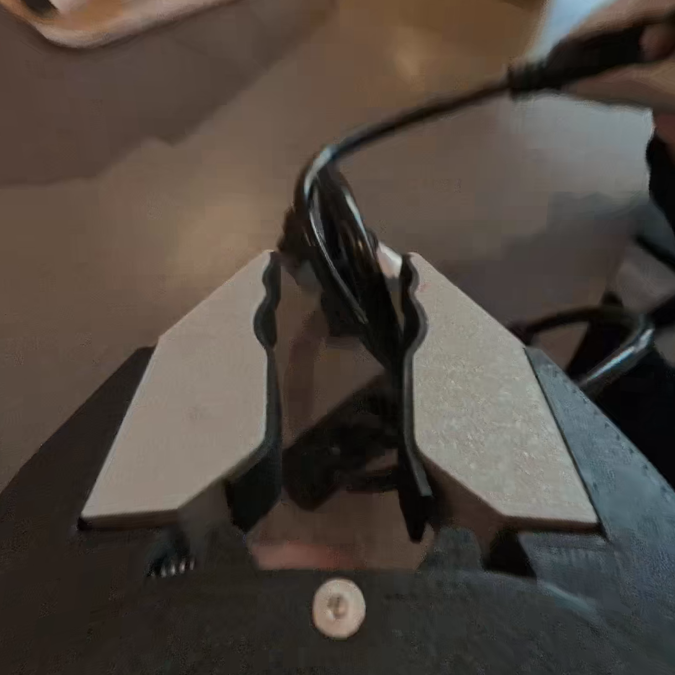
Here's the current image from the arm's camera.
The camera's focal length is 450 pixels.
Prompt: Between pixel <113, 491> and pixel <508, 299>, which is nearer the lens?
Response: Pixel <113, 491> is closer.

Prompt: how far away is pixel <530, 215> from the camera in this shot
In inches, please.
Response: Looks like 14.6 inches.

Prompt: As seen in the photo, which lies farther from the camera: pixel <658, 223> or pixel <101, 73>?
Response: Pixel <658, 223> lies farther out.

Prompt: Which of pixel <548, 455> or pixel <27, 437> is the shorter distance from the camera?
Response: That's pixel <548, 455>.

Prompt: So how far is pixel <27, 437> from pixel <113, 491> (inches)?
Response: Straight line: 9.6 inches.

